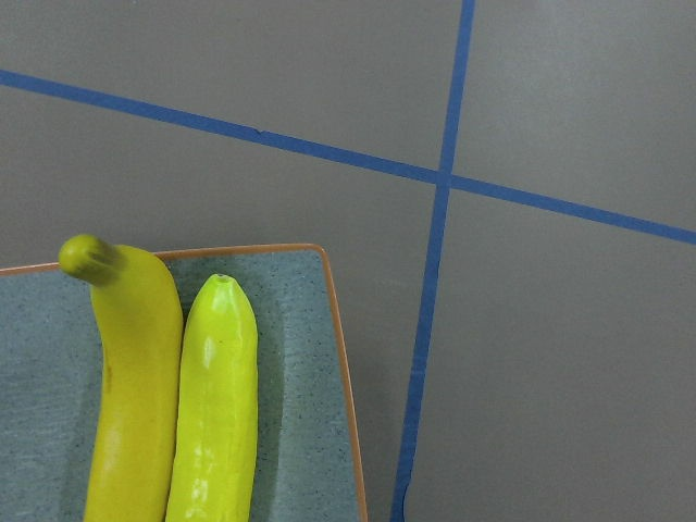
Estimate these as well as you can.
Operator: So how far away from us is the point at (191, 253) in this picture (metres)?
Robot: approximately 0.266 m
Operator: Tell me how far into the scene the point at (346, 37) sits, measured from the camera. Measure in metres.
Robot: approximately 0.369 m
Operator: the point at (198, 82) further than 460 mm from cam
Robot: no
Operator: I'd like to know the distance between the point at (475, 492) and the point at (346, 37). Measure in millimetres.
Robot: approximately 327 mm
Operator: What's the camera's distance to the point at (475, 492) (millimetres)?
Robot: approximately 328 mm
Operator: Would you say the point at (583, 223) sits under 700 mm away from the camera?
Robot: yes
